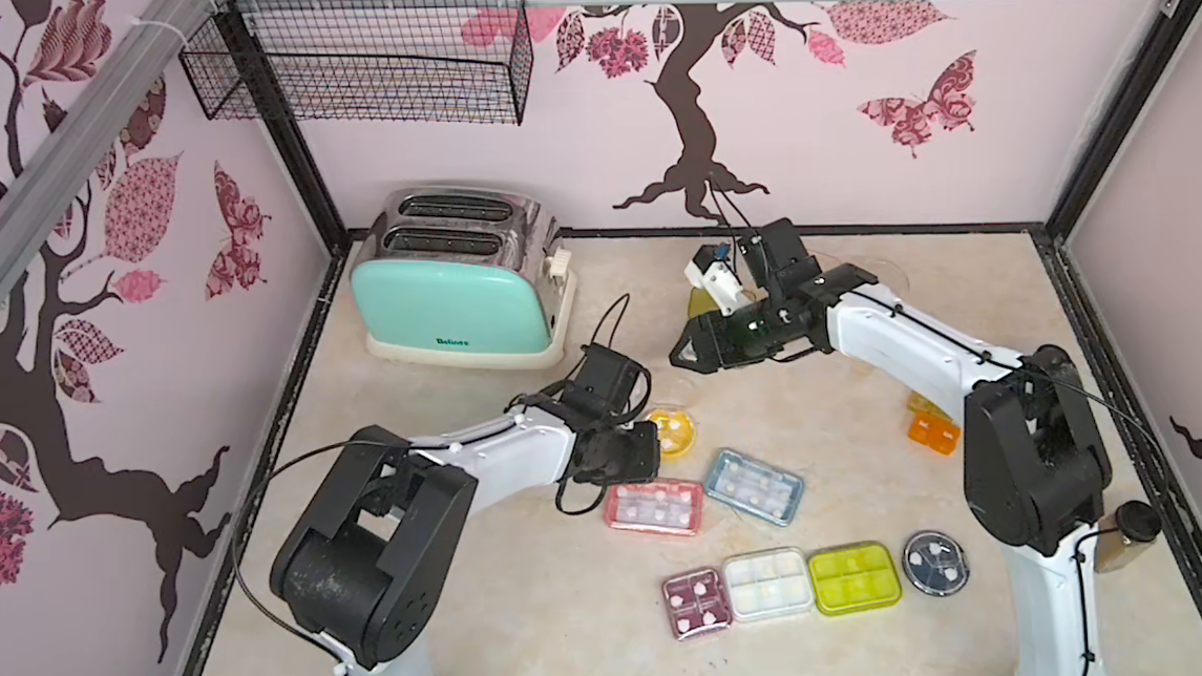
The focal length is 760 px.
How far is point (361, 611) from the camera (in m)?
0.469
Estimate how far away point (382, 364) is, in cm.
106.6
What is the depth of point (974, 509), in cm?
59.9
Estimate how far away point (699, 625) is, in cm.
83.5
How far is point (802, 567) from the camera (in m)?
0.873
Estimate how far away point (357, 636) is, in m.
0.469
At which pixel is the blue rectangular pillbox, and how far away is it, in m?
(745, 484), 0.939 m
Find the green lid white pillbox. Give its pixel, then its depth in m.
(859, 579), 0.864 m
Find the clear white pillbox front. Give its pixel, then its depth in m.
(773, 585), 0.869 m
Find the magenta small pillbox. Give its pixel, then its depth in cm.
(696, 606), 84.0 cm
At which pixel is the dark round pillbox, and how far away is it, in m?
(933, 562), 0.882 m
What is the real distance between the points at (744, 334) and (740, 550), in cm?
26.2
